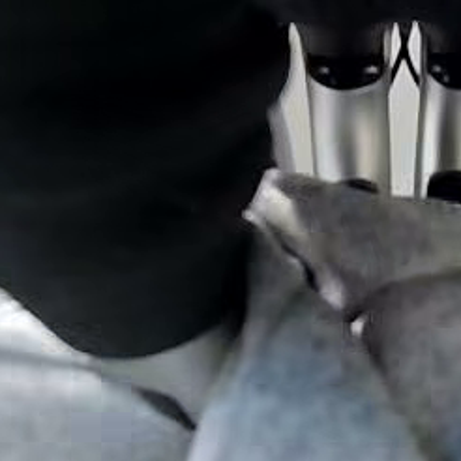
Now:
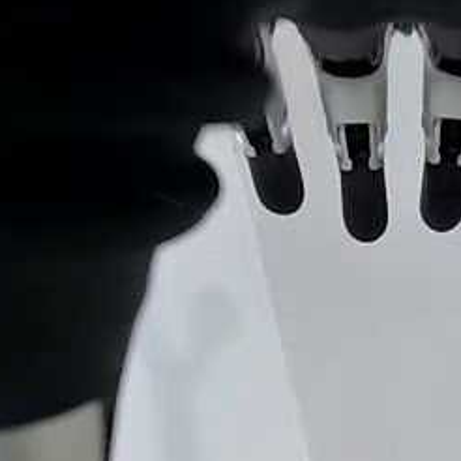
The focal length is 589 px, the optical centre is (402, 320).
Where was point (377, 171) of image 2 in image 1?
moved
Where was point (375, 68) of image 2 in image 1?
on the gripper
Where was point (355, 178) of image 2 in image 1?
moved
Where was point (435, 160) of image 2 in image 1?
moved
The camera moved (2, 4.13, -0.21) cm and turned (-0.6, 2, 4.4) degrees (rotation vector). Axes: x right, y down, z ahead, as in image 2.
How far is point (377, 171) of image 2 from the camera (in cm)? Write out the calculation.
Match in image 1: it moved, so can't triangulate
Depth ~ 17.5 cm
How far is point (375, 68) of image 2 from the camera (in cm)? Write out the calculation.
Match in image 1: it moves with the camera, so can't triangulate
Depth ~ 12.9 cm
